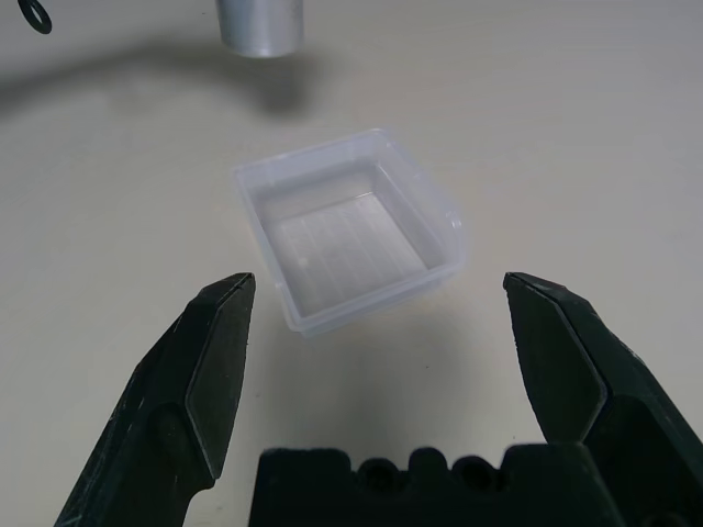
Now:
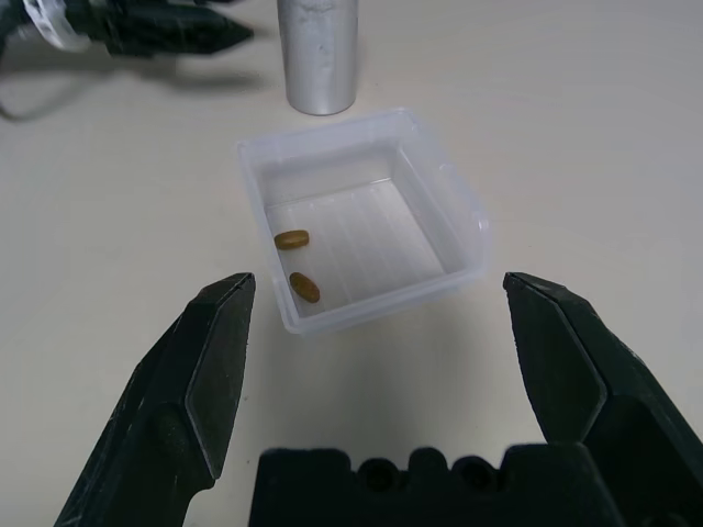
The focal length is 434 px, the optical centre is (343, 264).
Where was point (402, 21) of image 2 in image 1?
[372, 52]
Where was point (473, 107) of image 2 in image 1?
[443, 123]
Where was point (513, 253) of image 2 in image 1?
[487, 247]
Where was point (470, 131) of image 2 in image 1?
[441, 145]
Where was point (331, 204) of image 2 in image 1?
[320, 219]
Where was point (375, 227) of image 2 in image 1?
[361, 235]
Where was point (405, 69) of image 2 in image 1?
[378, 95]
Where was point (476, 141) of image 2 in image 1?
[447, 153]
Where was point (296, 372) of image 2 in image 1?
[300, 366]
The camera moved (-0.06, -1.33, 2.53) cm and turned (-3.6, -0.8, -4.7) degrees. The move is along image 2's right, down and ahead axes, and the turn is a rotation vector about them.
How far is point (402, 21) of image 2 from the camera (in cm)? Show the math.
Match in image 1: (372, 52)
Lens distortion: small
Without the rotation = (372, 52) rotated by (3.6, 0.8, 4.7) degrees = (398, 20)
Shift in x = 398 - 402 = -4 px, too small to triangulate
Estimated depth ≈ 43.5 cm
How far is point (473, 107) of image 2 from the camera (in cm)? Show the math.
Match in image 1: (443, 123)
Lens distortion: small
Without the rotation = (443, 123) rotated by (3.6, 0.8, 4.7) degrees = (464, 101)
Shift in x = 464 - 473 = -9 px, too small to triangulate
Estimated depth ≈ 34.0 cm
